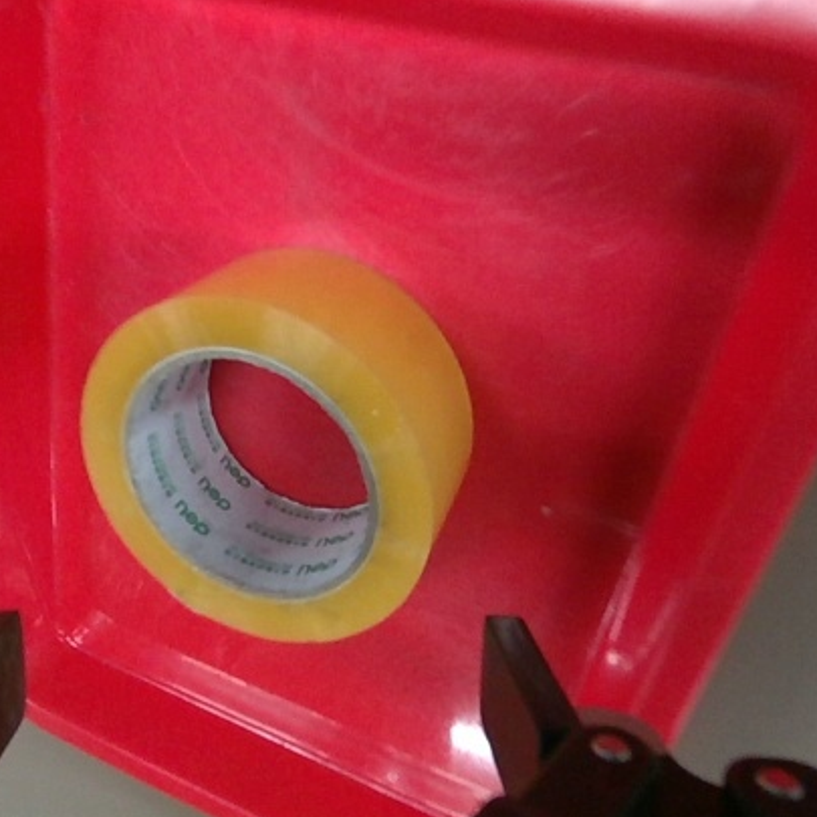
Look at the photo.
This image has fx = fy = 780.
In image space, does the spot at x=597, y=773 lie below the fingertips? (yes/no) yes
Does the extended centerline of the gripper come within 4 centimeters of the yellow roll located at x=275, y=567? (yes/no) yes
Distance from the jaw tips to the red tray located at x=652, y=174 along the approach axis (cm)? 4.6
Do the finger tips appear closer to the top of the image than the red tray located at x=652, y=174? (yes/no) no
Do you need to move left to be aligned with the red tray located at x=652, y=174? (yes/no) no
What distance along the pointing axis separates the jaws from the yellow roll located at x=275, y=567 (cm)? 8.5
